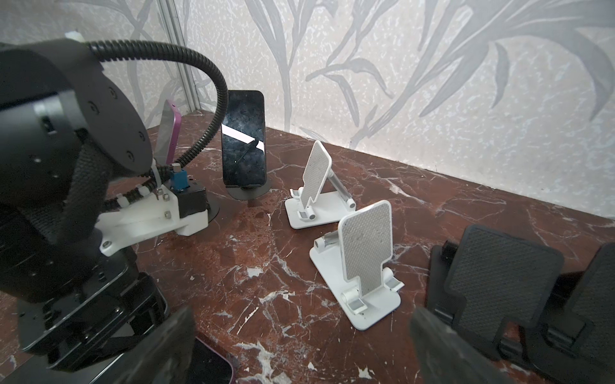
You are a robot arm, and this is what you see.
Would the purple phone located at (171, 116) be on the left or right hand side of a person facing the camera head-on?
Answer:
right
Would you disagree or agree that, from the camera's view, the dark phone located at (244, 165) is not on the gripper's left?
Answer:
disagree
